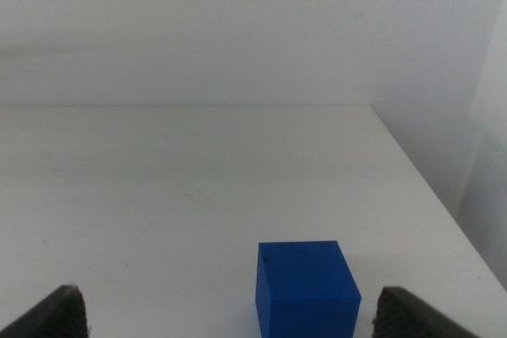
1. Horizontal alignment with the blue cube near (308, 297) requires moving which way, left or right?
Right.
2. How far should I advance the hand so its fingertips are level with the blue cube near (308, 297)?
0.121 m.
